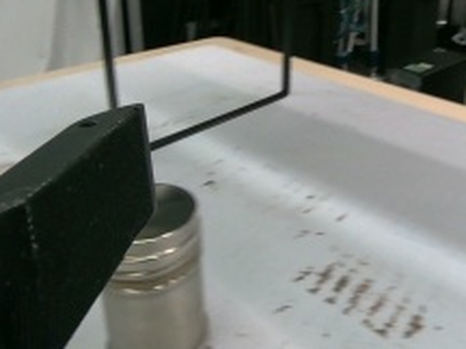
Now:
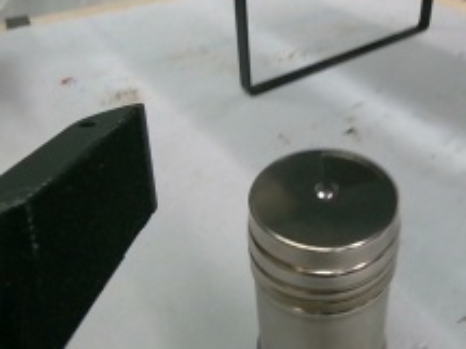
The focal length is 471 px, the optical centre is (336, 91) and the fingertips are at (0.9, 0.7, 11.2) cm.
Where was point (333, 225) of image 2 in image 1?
[151, 225]
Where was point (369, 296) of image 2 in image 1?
[179, 274]
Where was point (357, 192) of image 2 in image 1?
[170, 205]
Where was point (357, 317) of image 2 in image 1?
[172, 293]
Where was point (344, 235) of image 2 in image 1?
[160, 230]
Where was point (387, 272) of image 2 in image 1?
[192, 257]
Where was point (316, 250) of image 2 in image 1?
[143, 243]
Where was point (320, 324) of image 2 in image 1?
[146, 298]
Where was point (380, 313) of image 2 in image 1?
[194, 294]
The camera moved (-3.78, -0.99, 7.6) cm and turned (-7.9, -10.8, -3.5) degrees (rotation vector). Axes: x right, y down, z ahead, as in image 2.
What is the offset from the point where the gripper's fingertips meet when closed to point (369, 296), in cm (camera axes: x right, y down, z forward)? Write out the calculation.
Match in image 1: (179, 274)
Lens distortion: small
With the camera's turn undone = (179, 274) rotated by (7.9, 10.8, 3.5) degrees = (269, 190)
Disparity in y = 190 - 296 = -106 px
Pixels from centre = 190 - 91 = 99 px
Depth = (focal length × move down - pixels from centre × move ahead) / disparity = (471 × (-0.99) - 99 × 7.6) / (-106) = (-466.29 - 752.4) / (-106) = -1218.69 / (-106) = 11.5 cm
Right of the camera = (x - centre x) × depth / focal length = (369 - 336) × 11.5 / 471 = 0.8 cm
Down from the camera = (y - centre y) × depth / focal length = (296 - 91) × 11.5 / 471 = 5.0 cm
From the fingertips = (right, down, depth) - fingertips = (0.8, 5.0, 11.5) - (0.9, 0.7, 11.2) = (-0.1, 4.3, 0.3) cm
Between the fingers? no
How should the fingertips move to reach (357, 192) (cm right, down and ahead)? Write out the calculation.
Match in image 1: (170, 205)
Lens distortion: small
With the camera's turn undone = (170, 205) rotated by (7.9, 10.8, 3.5) degrees = (263, 127)
Disparity in x = 263 - 357 = -94 px
Pixels from centre = 263 - 336 = -73 px
Depth = (focal length × move right - pixels from centre × move ahead) / disparity = (471 × (-3.78) - (-73) × 7.6) / (-94) = (-1780.38 - (-554.8)) / (-94) = -1225.58 / (-94) = 13.0 cm
Right of the camera = (x - centre x) × depth / focal length = (357 - 336) × 13.0 / 471 = 0.6 cm
Down from the camera = (y - centre y) × depth / focal length = (192 - 91) × 13.0 / 471 = 2.8 cm
From the fingertips = (right, down, depth) - fingertips = (0.6, 2.8, 13.0) - (0.9, 0.7, 11.2) = (-0.3, 2.1, 1.8) cm
Between the fingers? no
